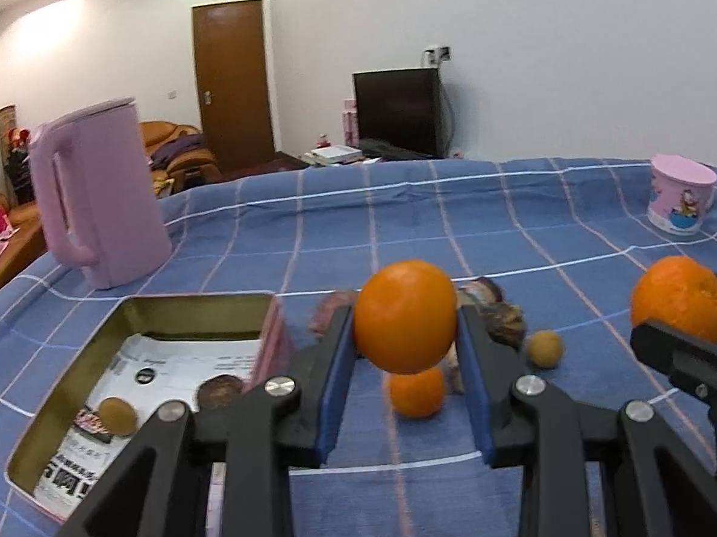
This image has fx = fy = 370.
Would moving the smooth round orange at (407, 304) rightward in the camera view bring it horizontally closer to the pink kettle?
no
Poking the smooth round orange at (407, 304) so it drifts away from the pink cup: right or left side, as the camera sees it?
right
Using the usual image convention with the origin at the top-left corner, which has a smaller row index: the smooth round orange at (407, 304) or the pink cup?
the pink cup
If you reflected this image in a mirror held along its side edge, would the reflection show the pink cup to the left or right of the pink kettle?
left
Scanning the photo bottom row first and moving up, which gets encountered later, the smooth round orange at (407, 304) or the pink kettle?
the pink kettle
If a lamp at the camera lit two equally pale objects, which would get more light, the smooth round orange at (407, 304) or the pink kettle?
the smooth round orange
